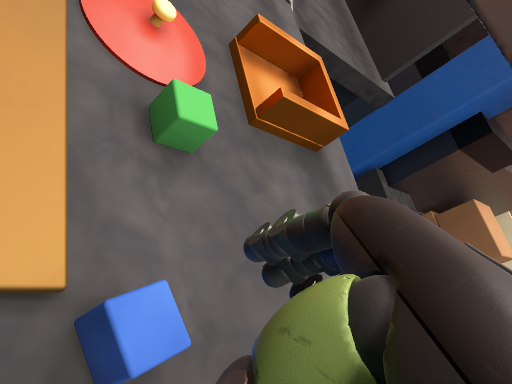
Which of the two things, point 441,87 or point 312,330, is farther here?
point 441,87

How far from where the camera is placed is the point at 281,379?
0.287 feet

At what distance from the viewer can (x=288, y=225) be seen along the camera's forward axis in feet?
0.540

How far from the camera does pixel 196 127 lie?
0.347 m

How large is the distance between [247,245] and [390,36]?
3.738 ft

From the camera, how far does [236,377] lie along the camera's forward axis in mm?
102

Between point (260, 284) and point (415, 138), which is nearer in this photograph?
point (260, 284)

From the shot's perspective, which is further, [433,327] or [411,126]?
[411,126]

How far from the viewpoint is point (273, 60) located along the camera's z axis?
56.9 cm

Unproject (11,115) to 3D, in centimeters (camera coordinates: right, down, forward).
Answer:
(-15.9, -5.0, 25.6)

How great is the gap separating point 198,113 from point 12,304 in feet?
0.665

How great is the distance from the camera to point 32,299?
0.751 feet

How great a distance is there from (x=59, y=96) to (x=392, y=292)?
0.284 meters

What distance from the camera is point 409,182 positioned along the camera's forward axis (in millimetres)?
2296

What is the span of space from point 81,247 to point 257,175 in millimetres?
224

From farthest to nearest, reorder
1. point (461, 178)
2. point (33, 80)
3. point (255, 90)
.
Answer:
point (461, 178) > point (255, 90) > point (33, 80)

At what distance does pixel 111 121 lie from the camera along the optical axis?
13.09 inches

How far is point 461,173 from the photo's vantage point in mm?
2345

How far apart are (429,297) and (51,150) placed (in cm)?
26.0

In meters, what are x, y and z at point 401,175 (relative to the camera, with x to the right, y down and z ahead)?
(0.829, -0.094, 2.240)

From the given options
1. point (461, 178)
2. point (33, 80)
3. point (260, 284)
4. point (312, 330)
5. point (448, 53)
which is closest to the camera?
point (312, 330)

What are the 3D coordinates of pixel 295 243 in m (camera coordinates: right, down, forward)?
(0.016, 0.021, 0.162)

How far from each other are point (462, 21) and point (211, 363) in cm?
107.1
